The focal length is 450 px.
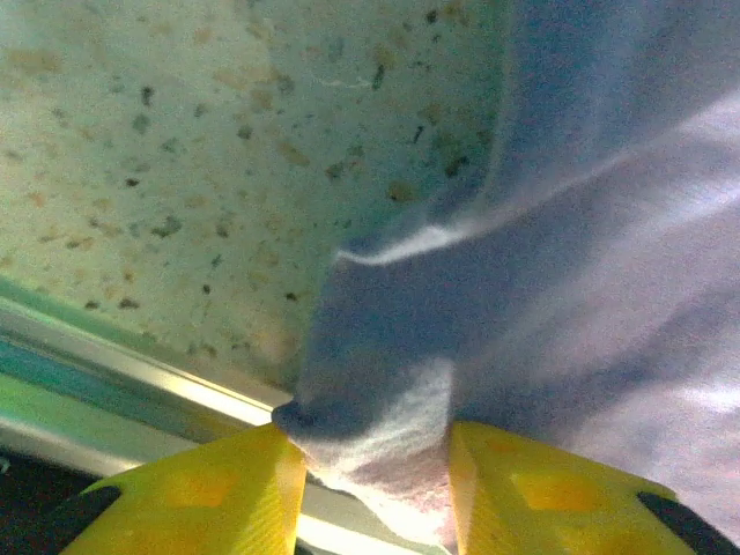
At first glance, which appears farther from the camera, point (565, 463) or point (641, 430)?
point (641, 430)

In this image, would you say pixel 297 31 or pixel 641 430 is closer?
pixel 297 31

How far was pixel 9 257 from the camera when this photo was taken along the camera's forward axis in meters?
0.069

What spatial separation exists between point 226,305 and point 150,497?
3.0 centimetres

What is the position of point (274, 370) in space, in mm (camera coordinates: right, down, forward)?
(-18, 18, 85)

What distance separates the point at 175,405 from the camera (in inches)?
3.51

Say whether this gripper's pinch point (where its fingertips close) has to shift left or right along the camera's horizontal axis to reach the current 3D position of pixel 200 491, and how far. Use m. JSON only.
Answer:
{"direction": "left", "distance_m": 0.029}

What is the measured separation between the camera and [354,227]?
0.224ft

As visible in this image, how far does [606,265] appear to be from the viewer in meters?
0.074

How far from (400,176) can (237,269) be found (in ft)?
0.096

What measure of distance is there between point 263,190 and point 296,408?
0.044 m

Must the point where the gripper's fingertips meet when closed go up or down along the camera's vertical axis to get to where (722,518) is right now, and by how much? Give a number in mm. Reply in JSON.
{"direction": "down", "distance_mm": 25}

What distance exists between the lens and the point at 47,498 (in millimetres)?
96

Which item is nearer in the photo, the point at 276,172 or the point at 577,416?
the point at 276,172

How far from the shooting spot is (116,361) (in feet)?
0.271

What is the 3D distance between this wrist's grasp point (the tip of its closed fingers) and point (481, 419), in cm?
2.2

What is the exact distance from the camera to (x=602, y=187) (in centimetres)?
6.6

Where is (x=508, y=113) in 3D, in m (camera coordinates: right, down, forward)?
(0.018, -0.022, 0.059)

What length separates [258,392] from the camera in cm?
8.8

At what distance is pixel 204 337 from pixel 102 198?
0.028 meters

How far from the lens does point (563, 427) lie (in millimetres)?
93

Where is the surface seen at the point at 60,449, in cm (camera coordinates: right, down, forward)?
(-6.6, 3.7, 9.5)

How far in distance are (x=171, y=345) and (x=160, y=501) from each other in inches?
1.05

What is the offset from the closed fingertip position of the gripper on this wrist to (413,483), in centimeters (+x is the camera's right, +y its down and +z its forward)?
(0.8, 1.0, 0.4)
